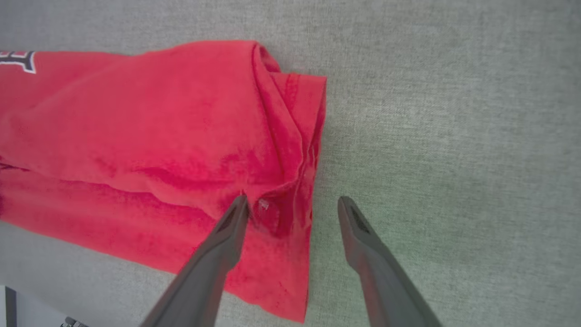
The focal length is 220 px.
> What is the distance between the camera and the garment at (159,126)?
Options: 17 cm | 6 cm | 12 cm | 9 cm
12 cm
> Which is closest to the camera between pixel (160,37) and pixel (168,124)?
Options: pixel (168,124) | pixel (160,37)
pixel (168,124)
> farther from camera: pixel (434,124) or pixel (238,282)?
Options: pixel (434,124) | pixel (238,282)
pixel (238,282)
